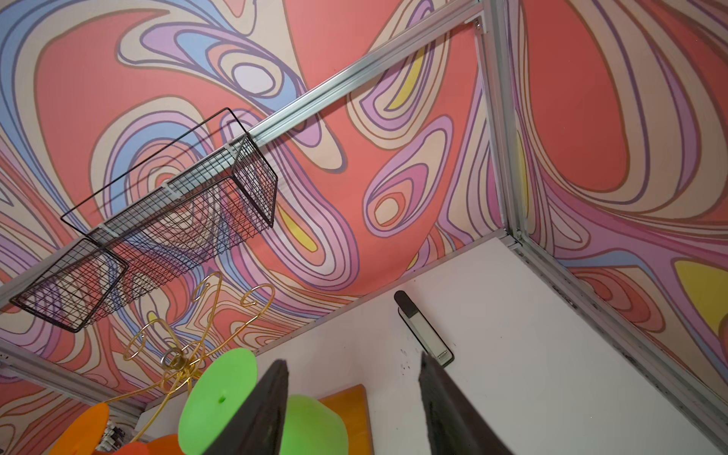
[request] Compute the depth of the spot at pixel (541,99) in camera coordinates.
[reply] 38.9 cm.
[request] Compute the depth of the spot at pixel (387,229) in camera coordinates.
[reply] 60.8 cm.
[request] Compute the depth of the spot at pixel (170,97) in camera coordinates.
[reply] 42.8 cm.
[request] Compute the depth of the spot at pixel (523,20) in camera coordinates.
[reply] 35.8 cm.
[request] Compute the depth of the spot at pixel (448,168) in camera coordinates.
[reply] 54.9 cm.
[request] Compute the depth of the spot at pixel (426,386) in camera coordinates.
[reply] 8.6 cm.
